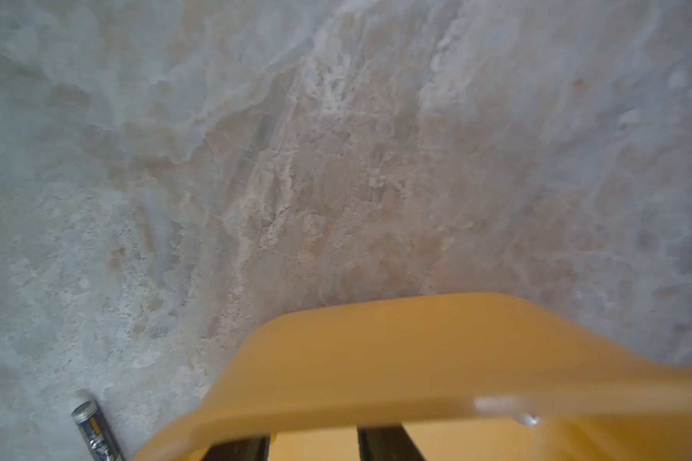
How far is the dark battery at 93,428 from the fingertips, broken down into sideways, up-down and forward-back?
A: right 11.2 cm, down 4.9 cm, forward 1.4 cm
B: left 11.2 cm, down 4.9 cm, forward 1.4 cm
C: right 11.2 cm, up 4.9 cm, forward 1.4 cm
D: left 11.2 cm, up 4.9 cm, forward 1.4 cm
B

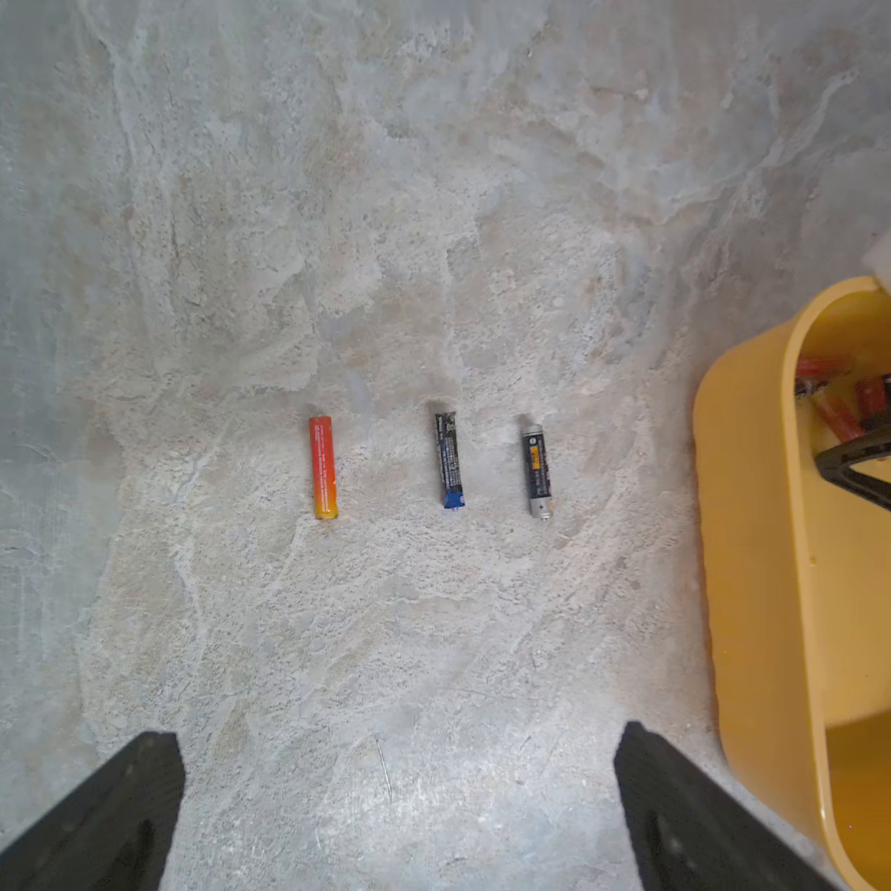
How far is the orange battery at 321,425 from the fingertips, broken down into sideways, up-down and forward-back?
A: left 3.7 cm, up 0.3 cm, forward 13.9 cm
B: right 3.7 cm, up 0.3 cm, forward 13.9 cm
A

